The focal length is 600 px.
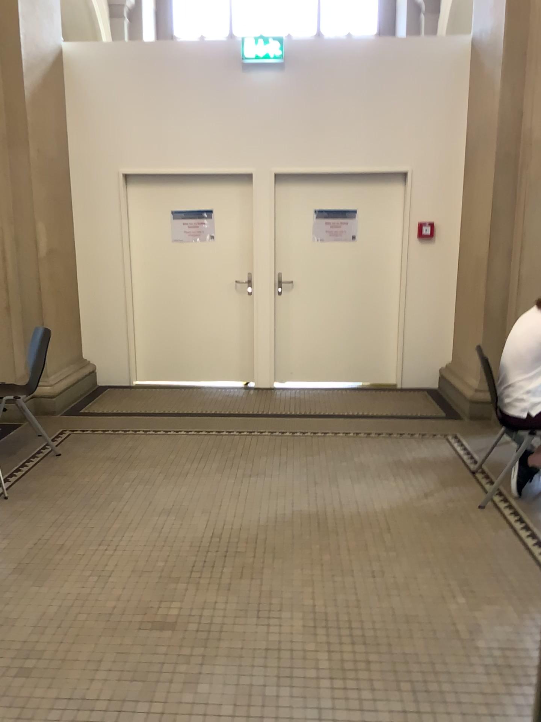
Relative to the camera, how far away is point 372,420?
4.68 m

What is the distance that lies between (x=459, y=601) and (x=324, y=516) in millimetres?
872

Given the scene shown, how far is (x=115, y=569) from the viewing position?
2.59 metres

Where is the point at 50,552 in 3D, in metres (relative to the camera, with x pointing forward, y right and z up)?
(2.73, -1.01, -0.89)

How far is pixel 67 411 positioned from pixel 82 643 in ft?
9.87

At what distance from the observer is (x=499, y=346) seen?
472 cm

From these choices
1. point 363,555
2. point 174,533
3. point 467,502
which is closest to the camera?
point 363,555

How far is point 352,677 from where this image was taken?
196 cm

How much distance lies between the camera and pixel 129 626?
2213 millimetres

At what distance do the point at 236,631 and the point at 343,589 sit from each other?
0.50 meters

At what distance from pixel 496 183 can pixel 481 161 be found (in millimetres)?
291

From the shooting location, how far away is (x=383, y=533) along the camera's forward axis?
291cm

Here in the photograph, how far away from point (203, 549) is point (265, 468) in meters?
1.06

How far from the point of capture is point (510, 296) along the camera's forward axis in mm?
4547

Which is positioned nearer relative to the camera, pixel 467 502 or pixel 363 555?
pixel 363 555

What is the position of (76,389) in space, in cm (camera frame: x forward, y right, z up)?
(498, -163, -25)

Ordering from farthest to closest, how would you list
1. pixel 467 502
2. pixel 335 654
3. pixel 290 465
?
pixel 290 465 > pixel 467 502 > pixel 335 654

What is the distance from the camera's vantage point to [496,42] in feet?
14.4

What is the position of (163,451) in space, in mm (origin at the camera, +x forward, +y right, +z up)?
(4059, -735, -627)

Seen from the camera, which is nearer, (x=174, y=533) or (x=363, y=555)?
(x=363, y=555)

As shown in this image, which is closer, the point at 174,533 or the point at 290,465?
the point at 174,533

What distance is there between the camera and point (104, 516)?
309 centimetres

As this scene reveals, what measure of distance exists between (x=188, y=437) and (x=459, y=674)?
2.71 metres
